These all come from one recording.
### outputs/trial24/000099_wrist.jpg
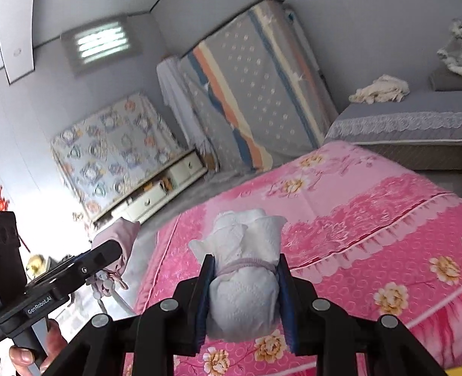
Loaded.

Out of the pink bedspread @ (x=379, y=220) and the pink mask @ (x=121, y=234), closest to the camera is the pink mask.
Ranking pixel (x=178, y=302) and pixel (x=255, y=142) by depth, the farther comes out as pixel (x=255, y=142).
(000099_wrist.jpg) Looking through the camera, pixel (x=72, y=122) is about 7.7 feet away.
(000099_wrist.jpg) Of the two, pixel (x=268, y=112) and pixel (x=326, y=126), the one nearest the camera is pixel (x=326, y=126).
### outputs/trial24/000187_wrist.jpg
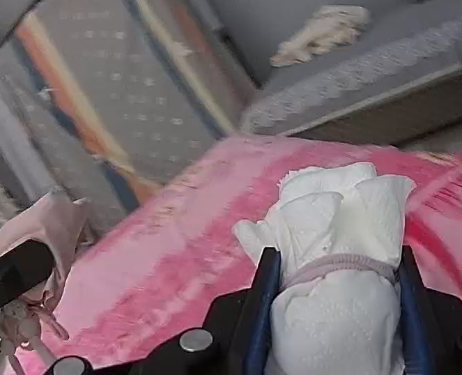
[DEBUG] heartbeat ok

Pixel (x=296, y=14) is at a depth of 7.7 feet.
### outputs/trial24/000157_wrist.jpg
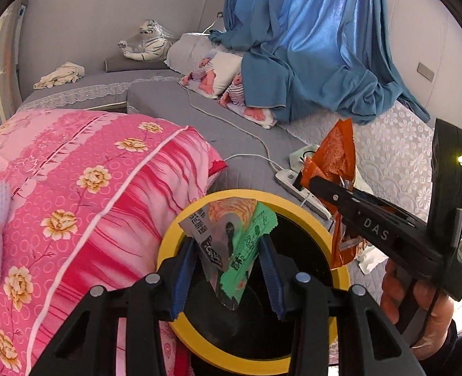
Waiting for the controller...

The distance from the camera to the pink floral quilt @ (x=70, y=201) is 0.5 feet.
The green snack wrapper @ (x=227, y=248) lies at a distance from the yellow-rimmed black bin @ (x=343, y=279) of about 0.8 feet.
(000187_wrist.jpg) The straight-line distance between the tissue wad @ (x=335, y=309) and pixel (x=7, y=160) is 11.9 feet.
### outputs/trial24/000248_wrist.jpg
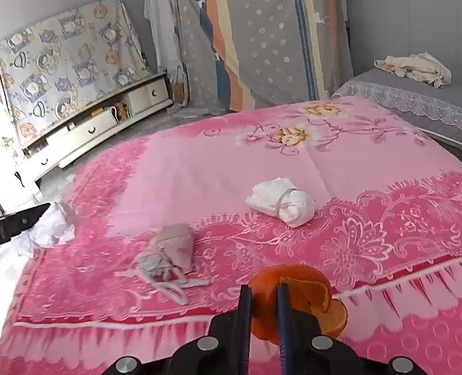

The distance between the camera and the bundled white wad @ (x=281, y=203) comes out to 0.9 feet.
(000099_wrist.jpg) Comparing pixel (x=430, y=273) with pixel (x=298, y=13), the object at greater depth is pixel (x=298, y=13).
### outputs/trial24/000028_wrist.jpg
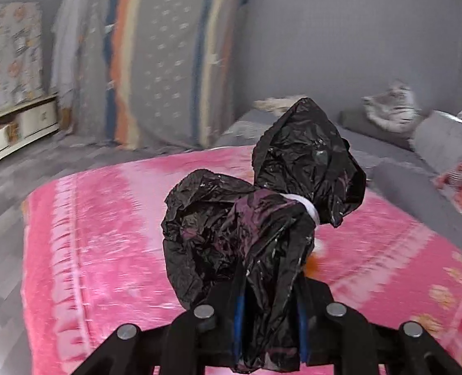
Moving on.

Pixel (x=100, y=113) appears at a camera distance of 7.2 feet.
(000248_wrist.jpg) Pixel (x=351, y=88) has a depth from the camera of 3.9 feet.
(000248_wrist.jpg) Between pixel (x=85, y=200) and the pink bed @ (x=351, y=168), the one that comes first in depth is the pink bed @ (x=351, y=168).
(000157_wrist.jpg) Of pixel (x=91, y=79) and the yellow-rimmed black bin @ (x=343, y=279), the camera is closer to the yellow-rimmed black bin @ (x=343, y=279).
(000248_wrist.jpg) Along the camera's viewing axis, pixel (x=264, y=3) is 5.4 feet out.
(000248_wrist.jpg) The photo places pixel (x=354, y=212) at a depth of 0.9 feet.
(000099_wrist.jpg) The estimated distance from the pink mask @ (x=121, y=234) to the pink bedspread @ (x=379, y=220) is 1.3 feet.
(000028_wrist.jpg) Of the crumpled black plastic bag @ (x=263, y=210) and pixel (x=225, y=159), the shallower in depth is the crumpled black plastic bag @ (x=263, y=210).
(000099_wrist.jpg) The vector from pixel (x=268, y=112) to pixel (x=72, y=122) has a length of 7.8 feet.
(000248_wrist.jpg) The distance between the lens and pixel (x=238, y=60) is 6.9 feet.
